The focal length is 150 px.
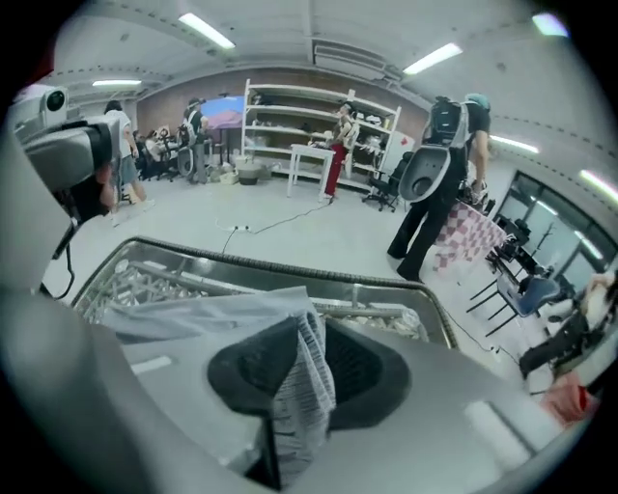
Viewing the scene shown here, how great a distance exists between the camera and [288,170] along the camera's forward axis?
2913 millimetres

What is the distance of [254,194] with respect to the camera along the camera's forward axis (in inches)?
84.69

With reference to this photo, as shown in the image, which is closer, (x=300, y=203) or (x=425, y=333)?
(x=425, y=333)

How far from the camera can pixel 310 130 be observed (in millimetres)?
2484

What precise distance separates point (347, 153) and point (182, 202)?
261.7 cm

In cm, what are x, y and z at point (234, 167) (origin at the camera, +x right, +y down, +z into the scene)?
(-173.5, -180.8, 286.4)

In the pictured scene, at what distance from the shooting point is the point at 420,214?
1066 millimetres

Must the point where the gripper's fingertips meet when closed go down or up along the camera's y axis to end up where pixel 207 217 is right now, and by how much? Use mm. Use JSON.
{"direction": "up", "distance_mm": 392}

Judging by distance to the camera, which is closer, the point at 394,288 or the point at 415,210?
the point at 394,288

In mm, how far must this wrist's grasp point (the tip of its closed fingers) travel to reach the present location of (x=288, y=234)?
1412

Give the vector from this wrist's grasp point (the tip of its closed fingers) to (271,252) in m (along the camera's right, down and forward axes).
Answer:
(-0.333, 0.000, 1.156)

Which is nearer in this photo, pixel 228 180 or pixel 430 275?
pixel 430 275

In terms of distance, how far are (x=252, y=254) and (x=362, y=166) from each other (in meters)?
2.998

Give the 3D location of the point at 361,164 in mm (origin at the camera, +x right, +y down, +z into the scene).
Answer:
(1168, -1864, 2949)

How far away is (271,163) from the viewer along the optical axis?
295.0 centimetres

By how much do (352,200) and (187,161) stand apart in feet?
9.858

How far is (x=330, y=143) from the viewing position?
6.579 ft

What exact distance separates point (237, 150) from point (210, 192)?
1.946 m

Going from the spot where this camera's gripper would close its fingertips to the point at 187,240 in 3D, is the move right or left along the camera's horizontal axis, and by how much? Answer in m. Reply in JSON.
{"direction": "left", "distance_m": 1.179}

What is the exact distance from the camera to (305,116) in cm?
255.0

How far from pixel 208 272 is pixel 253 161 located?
2669 mm

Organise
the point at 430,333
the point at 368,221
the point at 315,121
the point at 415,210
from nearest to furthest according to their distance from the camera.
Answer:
1. the point at 430,333
2. the point at 415,210
3. the point at 368,221
4. the point at 315,121

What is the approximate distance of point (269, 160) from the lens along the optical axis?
10.562 feet

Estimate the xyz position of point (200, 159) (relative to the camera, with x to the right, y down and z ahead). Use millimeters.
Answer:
(-1800, -1425, 1839)

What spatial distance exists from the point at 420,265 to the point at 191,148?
10.890ft

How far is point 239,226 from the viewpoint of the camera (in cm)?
144.7

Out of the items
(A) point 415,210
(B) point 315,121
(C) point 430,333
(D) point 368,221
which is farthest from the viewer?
(B) point 315,121
